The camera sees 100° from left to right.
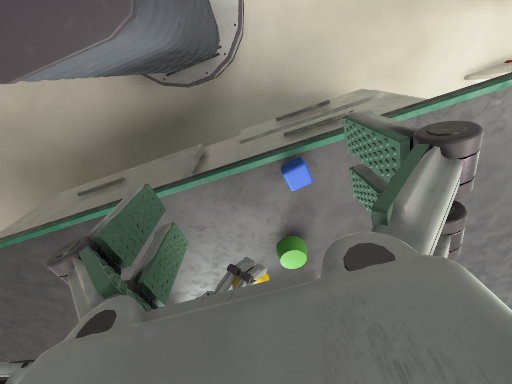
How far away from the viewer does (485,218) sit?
60.9cm

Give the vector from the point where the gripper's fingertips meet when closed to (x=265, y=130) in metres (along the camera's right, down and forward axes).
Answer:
(0.045, -0.283, 0.861)

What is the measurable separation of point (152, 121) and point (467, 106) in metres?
1.392

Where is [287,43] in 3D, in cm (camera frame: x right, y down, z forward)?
(16.5, -77.7, 111.8)

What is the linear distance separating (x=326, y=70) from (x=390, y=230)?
54.10 inches

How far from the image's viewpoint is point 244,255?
2.163 feet

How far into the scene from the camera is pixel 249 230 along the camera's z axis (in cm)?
61.0

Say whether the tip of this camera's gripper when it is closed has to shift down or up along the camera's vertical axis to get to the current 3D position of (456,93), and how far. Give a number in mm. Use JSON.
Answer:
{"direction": "up", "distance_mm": 200}

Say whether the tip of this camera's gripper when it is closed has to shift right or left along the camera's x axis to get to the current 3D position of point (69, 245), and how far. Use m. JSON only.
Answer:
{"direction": "left", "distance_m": 0.072}

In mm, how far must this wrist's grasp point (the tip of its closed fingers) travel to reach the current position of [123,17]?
288

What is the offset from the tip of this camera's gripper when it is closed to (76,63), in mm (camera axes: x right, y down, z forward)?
(-272, -194, 196)

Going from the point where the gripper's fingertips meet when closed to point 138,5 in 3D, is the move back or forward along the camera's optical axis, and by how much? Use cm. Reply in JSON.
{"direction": "forward", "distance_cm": 13.5}

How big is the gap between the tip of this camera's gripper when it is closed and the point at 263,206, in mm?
443

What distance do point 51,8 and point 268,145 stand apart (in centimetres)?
62.2

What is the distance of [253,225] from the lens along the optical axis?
0.601 meters

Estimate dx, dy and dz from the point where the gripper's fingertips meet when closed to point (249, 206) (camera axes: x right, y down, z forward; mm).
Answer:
(-16, 40, 439)

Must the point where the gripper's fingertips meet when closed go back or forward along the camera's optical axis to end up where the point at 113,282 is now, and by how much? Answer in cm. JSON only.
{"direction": "back", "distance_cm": 6.8}

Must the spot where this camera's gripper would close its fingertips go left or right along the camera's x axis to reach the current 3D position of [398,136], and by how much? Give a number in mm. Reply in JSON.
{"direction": "right", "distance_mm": 50}

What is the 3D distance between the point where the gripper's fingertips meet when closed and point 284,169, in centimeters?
34.0

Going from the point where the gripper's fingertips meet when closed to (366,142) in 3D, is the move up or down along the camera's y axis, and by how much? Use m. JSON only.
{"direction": "up", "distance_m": 0.020}
